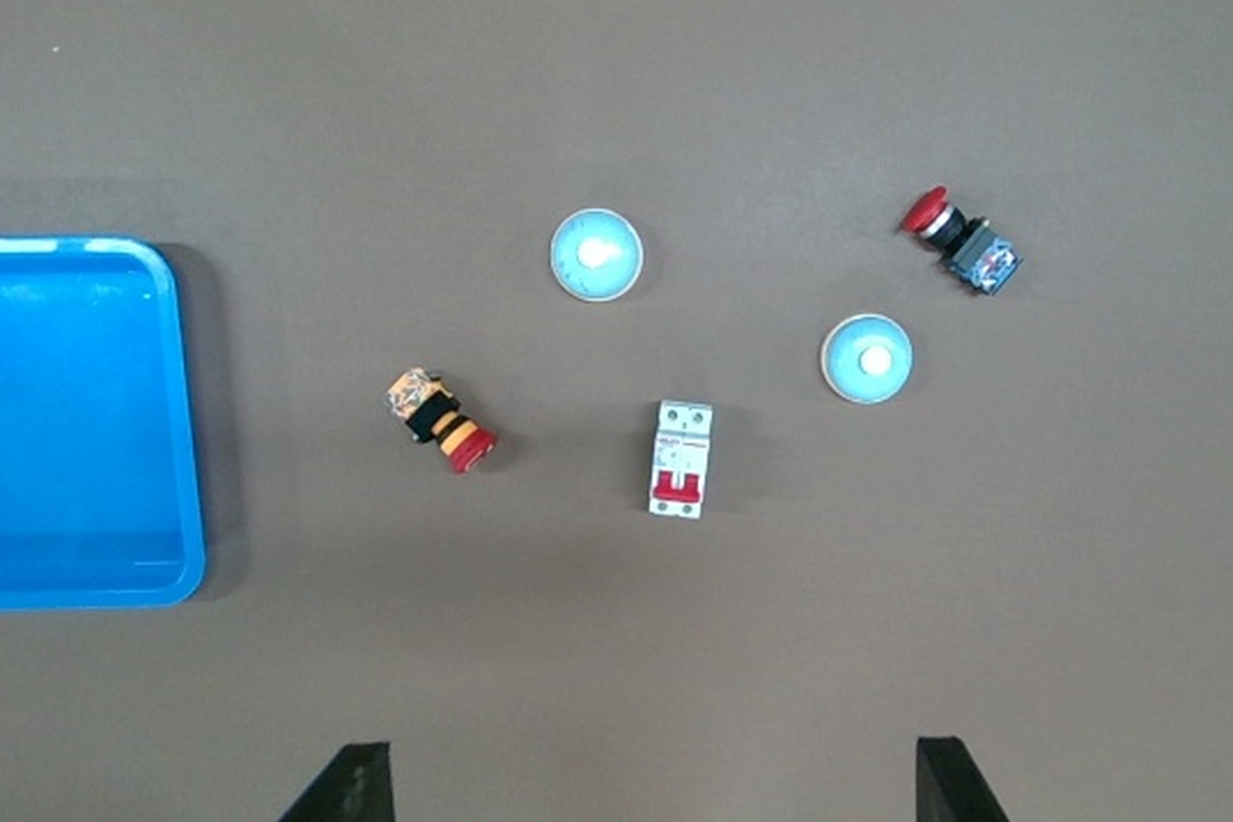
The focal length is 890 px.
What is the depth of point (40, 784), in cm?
69.2
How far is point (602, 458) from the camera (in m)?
0.654
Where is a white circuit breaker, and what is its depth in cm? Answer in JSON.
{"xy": [685, 423], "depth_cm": 60.5}
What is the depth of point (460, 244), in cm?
62.9
